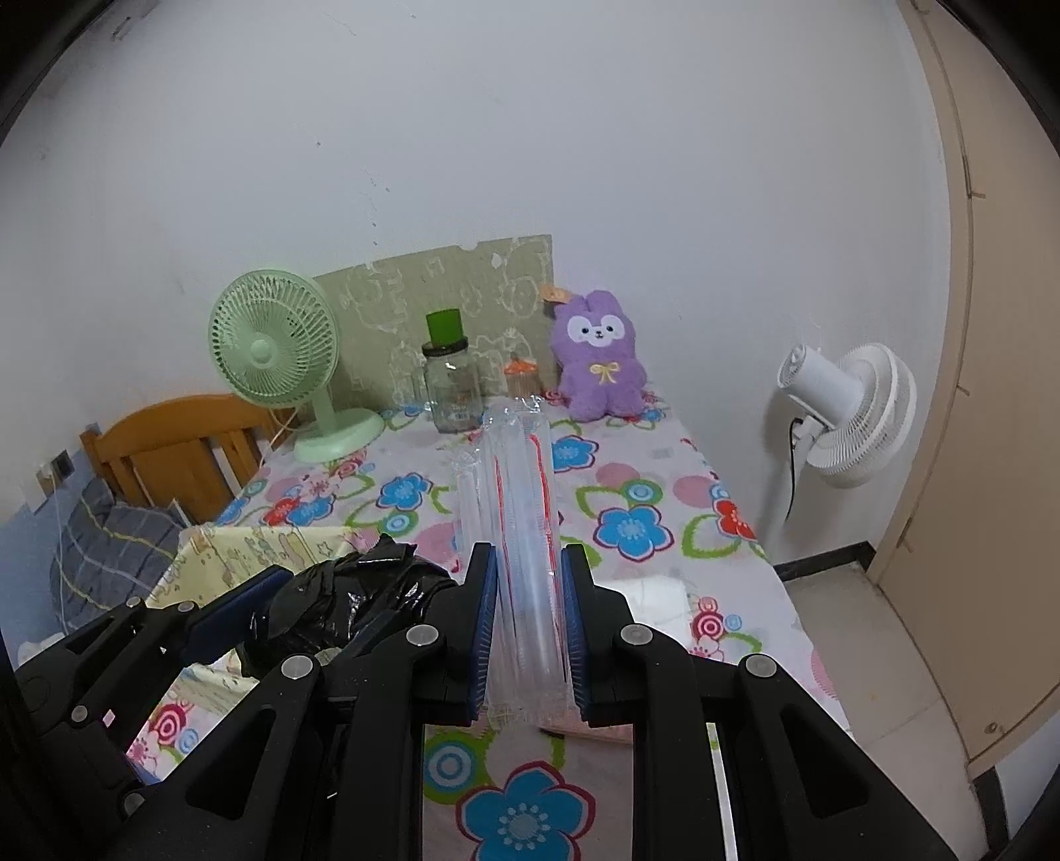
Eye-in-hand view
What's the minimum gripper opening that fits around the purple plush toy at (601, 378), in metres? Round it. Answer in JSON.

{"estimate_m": 0.12}

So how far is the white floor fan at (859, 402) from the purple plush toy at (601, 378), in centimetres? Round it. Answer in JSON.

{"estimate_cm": 48}

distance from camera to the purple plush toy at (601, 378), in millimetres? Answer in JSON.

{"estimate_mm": 600}

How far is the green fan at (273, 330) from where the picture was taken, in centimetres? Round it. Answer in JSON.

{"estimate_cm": 46}

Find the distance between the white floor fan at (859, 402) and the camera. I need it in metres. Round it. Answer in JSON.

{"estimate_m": 0.54}

